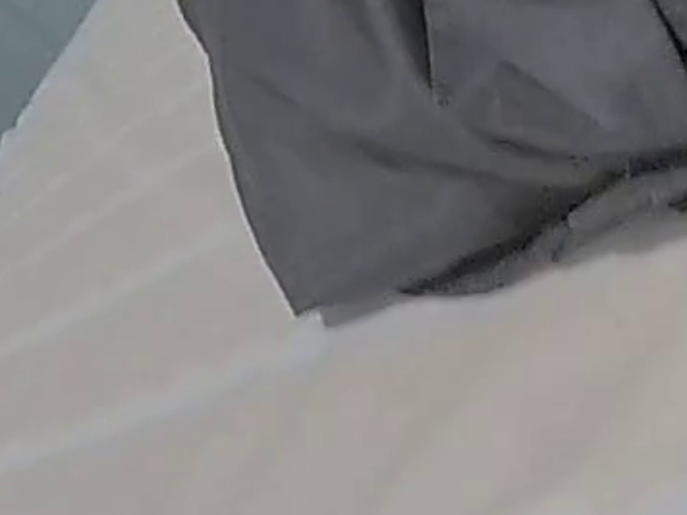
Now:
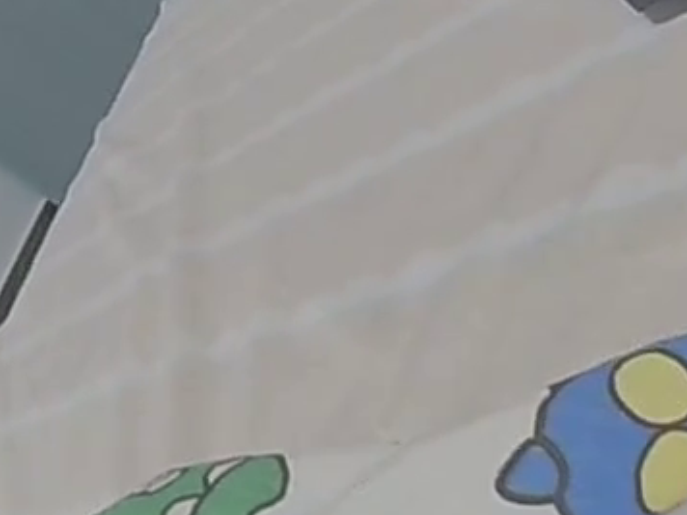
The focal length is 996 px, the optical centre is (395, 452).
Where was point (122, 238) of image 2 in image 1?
out of view
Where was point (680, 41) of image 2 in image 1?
[339, 366]
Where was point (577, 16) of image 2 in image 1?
[263, 290]
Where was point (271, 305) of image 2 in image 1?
out of view
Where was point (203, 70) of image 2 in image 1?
out of view
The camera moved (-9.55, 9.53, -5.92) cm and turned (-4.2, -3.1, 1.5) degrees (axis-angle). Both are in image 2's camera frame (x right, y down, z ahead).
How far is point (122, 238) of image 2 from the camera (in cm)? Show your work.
Same point in image 1: out of view, so can't triangulate
Depth by eye ≈ 61.1 cm
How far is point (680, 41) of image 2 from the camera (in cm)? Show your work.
Same point in image 1: (339, 366)
Lens distortion: too large to triangulate
Depth by eye ≈ 30.8 cm
